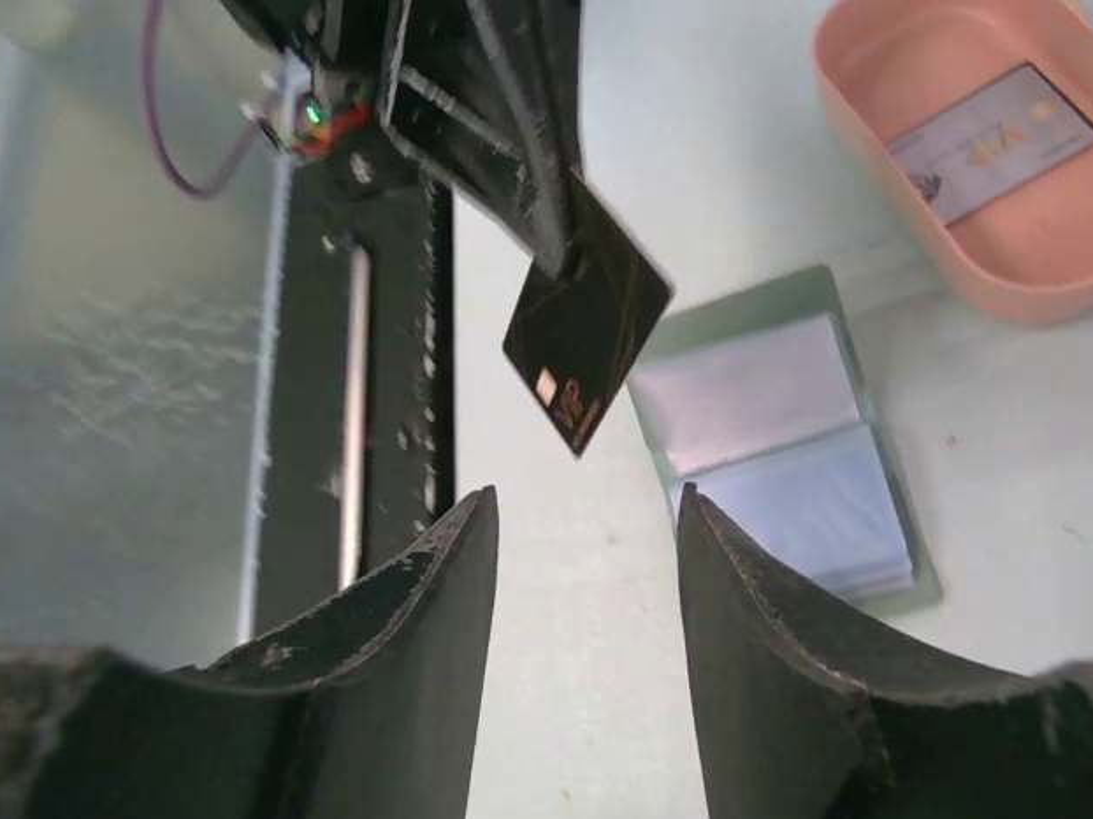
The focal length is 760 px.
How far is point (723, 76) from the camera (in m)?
0.431
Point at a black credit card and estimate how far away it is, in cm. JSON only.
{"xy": [589, 311], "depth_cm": 22.9}
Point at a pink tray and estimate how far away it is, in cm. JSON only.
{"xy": [1076, 238], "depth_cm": 33.5}
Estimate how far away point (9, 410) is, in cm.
57.4
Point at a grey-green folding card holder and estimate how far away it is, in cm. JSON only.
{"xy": [754, 408], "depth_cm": 34.4}
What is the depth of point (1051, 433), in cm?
31.6
